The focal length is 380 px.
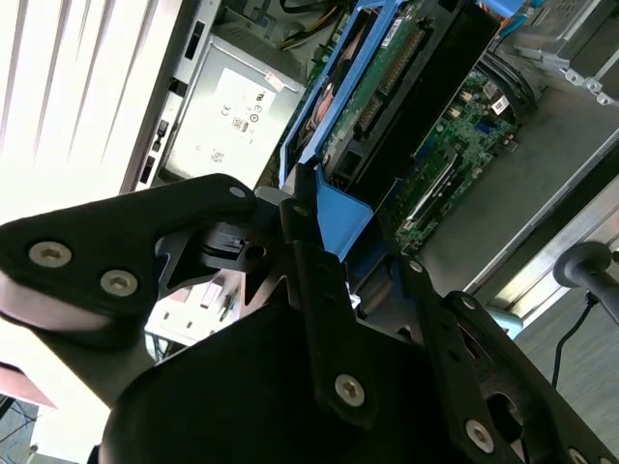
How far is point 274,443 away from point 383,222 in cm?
9.5

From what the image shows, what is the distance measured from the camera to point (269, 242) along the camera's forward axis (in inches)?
4.28

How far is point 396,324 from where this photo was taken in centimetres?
10.5

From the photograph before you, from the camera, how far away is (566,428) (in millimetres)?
83

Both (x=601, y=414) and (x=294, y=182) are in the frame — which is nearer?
(x=294, y=182)

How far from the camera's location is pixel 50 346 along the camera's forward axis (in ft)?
0.204

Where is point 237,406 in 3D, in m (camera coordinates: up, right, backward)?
(-0.028, -0.011, -0.061)

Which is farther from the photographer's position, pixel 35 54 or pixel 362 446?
pixel 35 54

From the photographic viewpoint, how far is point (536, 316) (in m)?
0.627

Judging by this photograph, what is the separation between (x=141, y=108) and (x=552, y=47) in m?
0.324

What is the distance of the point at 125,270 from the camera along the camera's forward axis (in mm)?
70

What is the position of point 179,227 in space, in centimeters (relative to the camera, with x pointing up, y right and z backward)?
(0.1, -2.9, -8.7)

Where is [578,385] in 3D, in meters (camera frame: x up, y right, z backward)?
(-0.832, 1.446, -2.025)

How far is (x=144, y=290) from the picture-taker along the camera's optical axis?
6.8 cm

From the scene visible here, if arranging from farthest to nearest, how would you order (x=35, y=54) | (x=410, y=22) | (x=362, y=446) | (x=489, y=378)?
(x=35, y=54) > (x=410, y=22) > (x=489, y=378) > (x=362, y=446)

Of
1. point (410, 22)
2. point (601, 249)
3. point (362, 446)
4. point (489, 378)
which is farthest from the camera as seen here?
point (601, 249)

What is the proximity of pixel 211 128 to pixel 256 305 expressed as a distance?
0.242 meters

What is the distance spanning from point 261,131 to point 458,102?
24.1 cm

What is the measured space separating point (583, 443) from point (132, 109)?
31.4 cm

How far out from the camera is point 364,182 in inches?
5.60

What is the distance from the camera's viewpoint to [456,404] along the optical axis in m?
0.071

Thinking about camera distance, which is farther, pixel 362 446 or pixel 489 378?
pixel 489 378

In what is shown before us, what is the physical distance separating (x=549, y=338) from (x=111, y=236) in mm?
2215
